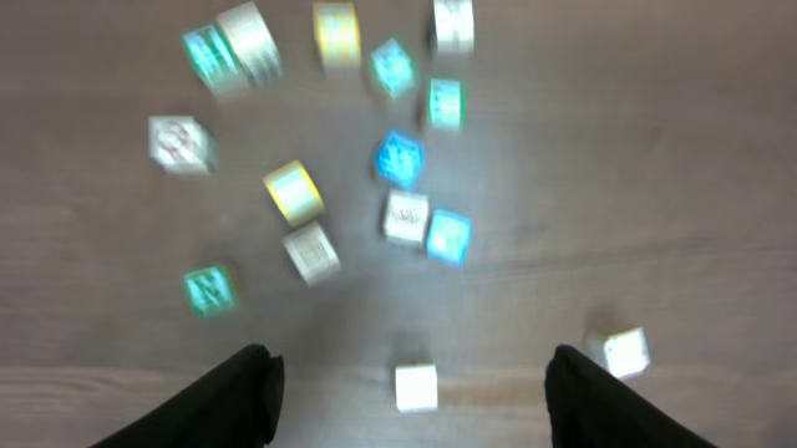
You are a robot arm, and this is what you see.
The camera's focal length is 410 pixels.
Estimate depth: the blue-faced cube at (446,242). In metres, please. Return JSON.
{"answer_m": 0.307}

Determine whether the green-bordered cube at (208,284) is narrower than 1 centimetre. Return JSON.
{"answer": false}

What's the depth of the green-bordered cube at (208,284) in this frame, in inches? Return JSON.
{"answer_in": 11.3}

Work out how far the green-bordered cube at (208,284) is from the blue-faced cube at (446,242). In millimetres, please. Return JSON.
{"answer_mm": 175}

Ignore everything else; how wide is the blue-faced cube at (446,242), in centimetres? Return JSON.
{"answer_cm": 3.2}

